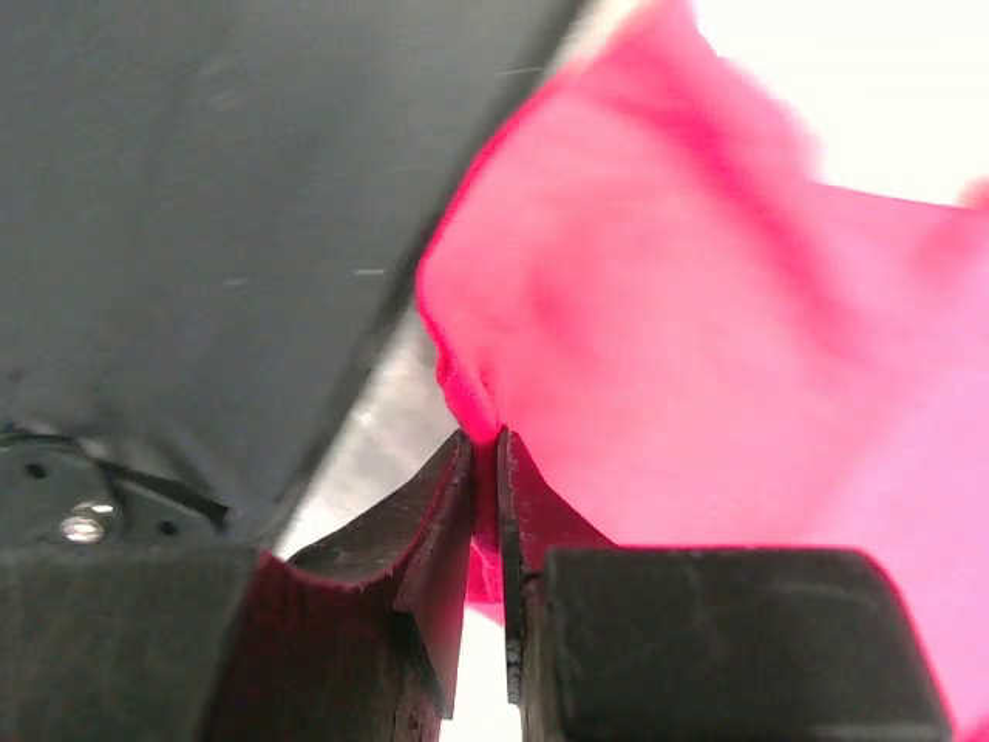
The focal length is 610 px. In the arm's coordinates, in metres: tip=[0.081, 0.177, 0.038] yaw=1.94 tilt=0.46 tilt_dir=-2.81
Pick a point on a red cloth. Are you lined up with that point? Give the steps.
Red cloth: at (730, 348)
Where the gripper would land: (485, 431)
Error right in the image ≈ 0.068 m
Error up in the image ≈ 0.012 m
Image right, in the arm's axes = (cos(yaw), sin(yaw)) = (cos(1.94), sin(1.94)) = (-0.361, 0.933)
Image up, in the arm's axes = (-sin(yaw), cos(yaw)) = (-0.933, -0.361)
Move = error right × image right + error up × image up = 0.068 × (-0.361, 0.933) + 0.012 × (-0.933, -0.361) = (-0.036, 0.059) m
Goal = tip + move = (0.081, 0.177) + (-0.036, 0.059) = (0.045, 0.236) m
Length of the move = √((-0.036)² + 0.059²) = 0.069 m
Lined up (within 0.02 m)? 0.069 ≥ 0.02, so no
